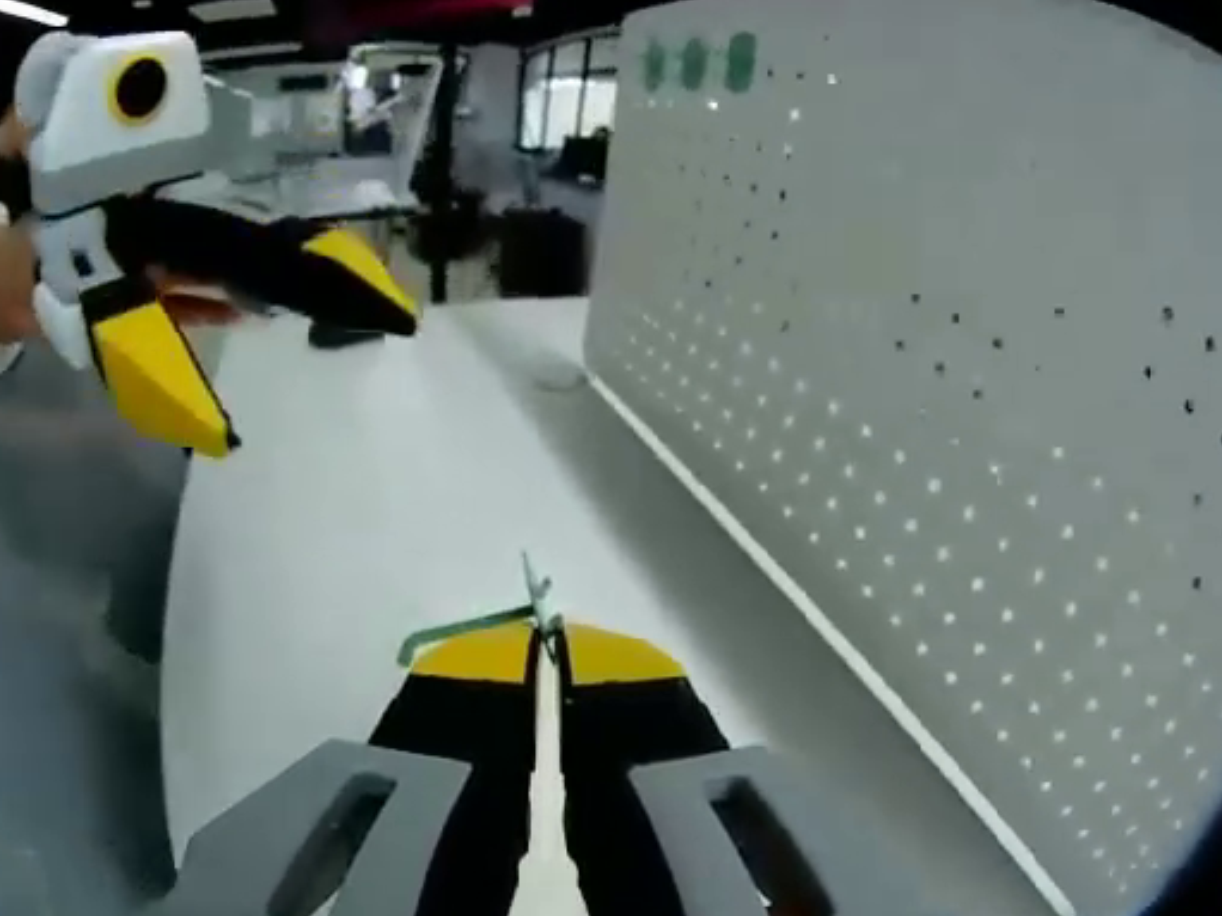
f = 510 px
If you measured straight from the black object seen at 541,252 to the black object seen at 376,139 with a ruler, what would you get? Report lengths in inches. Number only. 97.9
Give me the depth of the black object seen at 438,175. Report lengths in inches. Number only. 36.0
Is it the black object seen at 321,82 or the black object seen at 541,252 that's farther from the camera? black object seen at 321,82
